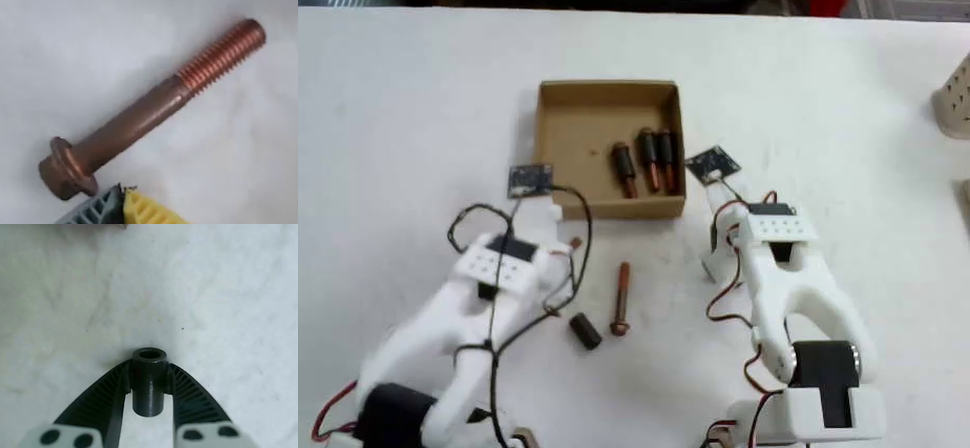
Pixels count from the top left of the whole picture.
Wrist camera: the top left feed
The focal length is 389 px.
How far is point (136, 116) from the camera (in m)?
0.12
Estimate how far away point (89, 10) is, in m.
0.12
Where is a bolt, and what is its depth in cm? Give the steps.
Position in the image: (152, 108)
Edges: (48, 187), (237, 22)
Span in pixels = sqrt((237 - 48)^2 + (187 - 22)^2) = 251 px
Real span: about 7.8 cm
Distance = focal length * real span / span in pixels = 389 * 7.8 / 251 = 12.1 cm
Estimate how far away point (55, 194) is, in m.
0.12
